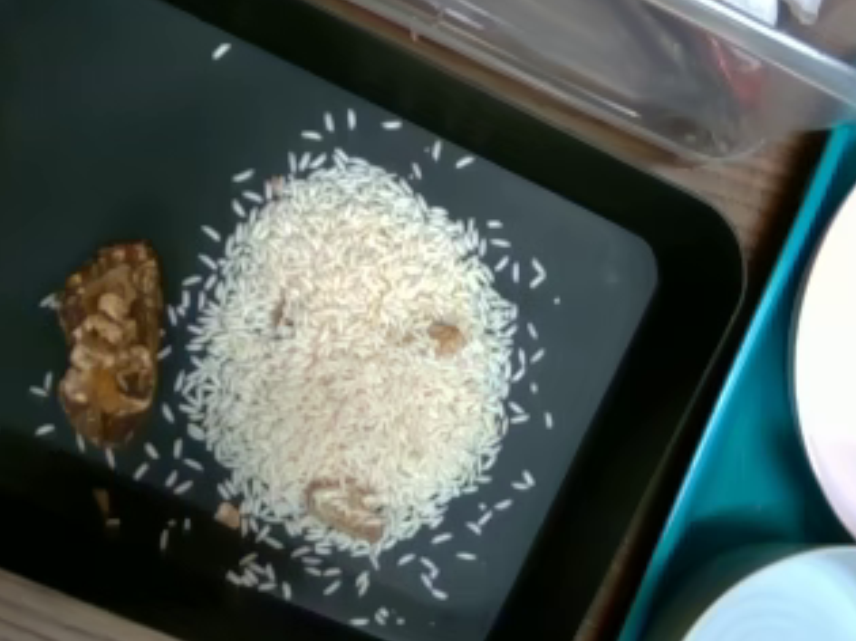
Q1. Hauling the rice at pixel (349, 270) over to the light small cup, which side of the rice is the leading side, left or right?
A1. Right.

Q2. Pulling a string tight with the rice as the anchor and the light small cup as the far end, which way does it stretch in the image, left or right?
A2. Right.

Q3. If the items were listed from top to bottom as they appear in the image, would the light small cup come before the rice?
A3. No.

